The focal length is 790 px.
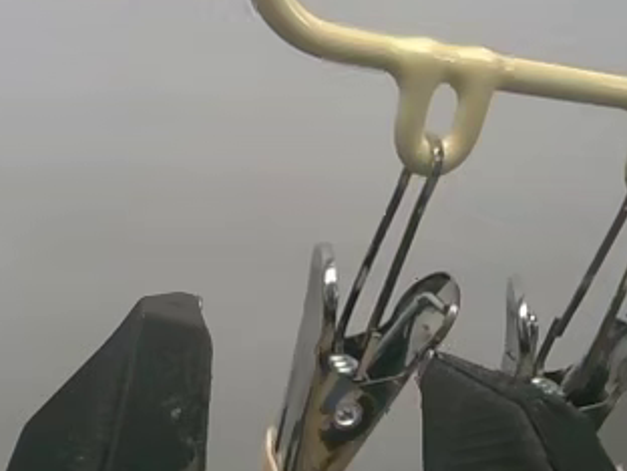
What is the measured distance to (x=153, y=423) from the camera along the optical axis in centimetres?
6.9

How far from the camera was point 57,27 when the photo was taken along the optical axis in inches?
23.54

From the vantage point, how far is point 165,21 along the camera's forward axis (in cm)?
61.2

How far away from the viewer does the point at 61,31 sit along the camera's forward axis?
600 mm

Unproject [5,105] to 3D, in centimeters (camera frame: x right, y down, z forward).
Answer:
(-24.1, -10.1, 61.0)

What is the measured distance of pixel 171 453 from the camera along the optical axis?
0.067 metres

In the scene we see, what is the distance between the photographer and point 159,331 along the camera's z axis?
3.25 inches

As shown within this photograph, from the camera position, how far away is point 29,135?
620 millimetres

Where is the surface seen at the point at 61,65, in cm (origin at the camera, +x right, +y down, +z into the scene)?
(-19.5, -13.0, 60.9)

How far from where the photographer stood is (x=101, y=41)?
60.7cm

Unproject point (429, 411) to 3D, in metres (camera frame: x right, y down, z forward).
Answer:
(0.015, 0.023, 0.104)

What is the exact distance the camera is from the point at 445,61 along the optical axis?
0.196m
